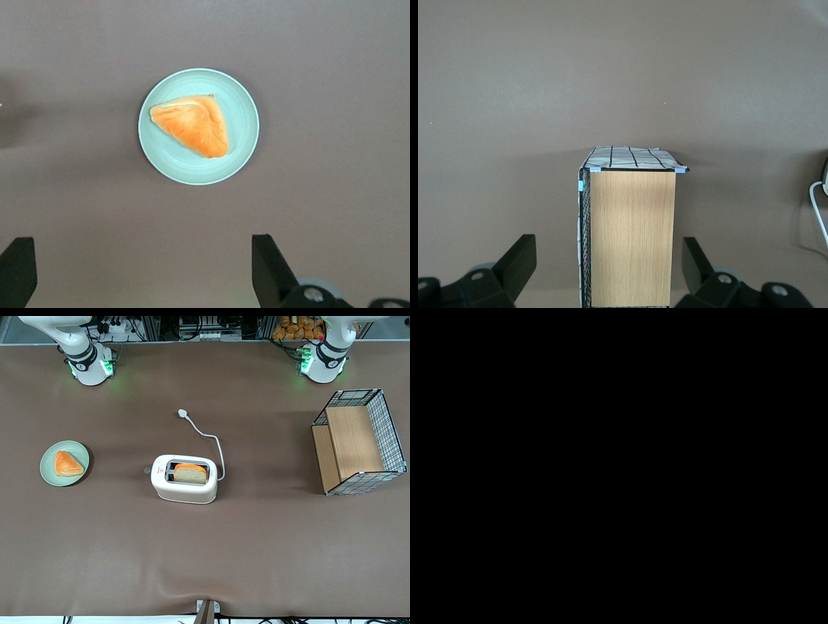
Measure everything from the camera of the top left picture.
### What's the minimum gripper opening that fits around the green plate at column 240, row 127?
~0.200 m.

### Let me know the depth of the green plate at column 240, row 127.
~0.618 m.

